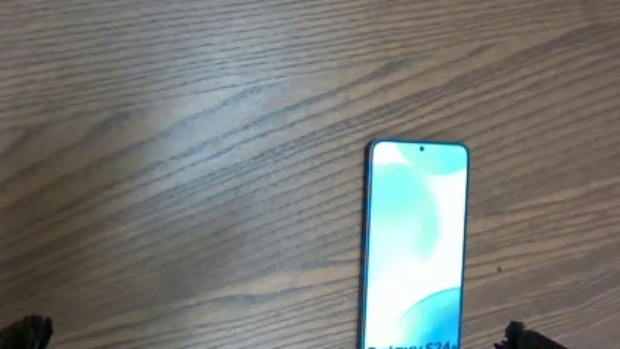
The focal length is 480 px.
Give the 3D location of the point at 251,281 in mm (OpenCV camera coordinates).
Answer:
(-38, 68, 301)

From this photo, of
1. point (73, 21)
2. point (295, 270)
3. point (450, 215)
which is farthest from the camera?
point (450, 215)

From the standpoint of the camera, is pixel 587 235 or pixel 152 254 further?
pixel 587 235

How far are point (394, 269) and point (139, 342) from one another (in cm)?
17.1

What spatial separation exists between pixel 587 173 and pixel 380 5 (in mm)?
212

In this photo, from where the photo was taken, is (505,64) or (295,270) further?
(505,64)

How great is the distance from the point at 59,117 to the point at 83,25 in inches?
2.17

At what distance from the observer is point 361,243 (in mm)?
324

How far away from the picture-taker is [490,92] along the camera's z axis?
353 mm

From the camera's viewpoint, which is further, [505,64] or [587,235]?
[587,235]

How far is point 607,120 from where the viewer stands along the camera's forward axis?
387 millimetres

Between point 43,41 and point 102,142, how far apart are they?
0.065 meters

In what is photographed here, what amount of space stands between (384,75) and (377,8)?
45mm

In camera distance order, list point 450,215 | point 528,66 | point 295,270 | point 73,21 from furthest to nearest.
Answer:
1. point 528,66
2. point 450,215
3. point 295,270
4. point 73,21

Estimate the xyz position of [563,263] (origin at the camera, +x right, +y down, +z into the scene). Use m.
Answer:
(0.197, 0.069, 0.378)

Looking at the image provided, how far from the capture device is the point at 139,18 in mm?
276

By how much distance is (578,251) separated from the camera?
15.03 inches

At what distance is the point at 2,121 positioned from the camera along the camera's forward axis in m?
0.255

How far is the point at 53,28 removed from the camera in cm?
26.2

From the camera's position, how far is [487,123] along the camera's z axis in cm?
35.3

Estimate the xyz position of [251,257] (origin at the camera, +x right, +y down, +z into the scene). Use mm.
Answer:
(-38, 53, 301)

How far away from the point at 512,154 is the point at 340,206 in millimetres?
141

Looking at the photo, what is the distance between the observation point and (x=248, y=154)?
0.979ft
